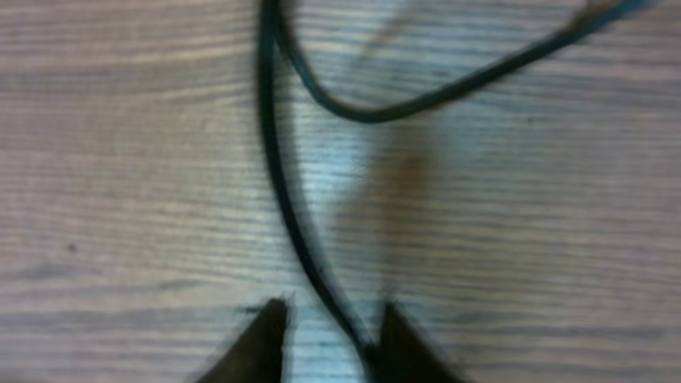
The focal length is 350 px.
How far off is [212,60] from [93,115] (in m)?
0.063

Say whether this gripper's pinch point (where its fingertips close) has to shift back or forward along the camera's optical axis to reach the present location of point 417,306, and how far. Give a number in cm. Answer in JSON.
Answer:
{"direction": "forward", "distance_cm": 4.8}

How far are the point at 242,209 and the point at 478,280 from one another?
0.102 m

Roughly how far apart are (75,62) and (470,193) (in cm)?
17.7

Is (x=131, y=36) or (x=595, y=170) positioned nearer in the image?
(x=595, y=170)

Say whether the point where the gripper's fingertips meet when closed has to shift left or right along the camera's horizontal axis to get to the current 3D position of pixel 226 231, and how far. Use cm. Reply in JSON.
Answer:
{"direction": "left", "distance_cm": 4.9}

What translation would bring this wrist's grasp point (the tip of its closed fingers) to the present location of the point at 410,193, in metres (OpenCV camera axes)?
(0.029, -0.033, 0.041)

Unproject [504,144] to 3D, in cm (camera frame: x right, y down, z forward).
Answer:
(6.2, -1.7, 12.8)

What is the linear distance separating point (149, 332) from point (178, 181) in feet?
0.255

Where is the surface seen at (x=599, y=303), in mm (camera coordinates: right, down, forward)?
(100, 44, 131)

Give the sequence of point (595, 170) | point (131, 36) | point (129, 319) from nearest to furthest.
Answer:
1. point (595, 170)
2. point (131, 36)
3. point (129, 319)

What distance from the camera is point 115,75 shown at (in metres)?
0.148

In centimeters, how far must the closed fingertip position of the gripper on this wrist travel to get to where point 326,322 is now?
6.1

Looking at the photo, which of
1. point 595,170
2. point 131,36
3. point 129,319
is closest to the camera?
point 595,170

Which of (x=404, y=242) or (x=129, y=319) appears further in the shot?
(x=129, y=319)

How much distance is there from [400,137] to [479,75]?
0.036 meters

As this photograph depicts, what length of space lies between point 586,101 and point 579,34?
0.023 meters

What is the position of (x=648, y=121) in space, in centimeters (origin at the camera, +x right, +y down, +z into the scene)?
(10.8, -2.4, 11.9)

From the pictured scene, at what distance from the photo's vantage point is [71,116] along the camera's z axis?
155mm

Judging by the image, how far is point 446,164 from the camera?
0.132m

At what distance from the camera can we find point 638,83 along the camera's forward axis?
0.386 ft

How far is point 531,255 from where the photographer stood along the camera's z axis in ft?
0.434

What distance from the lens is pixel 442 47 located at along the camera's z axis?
12.6 cm

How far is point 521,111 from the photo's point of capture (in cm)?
12.5

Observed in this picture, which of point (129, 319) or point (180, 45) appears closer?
point (180, 45)

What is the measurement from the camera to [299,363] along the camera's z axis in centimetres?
15.6

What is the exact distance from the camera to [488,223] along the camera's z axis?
0.133m
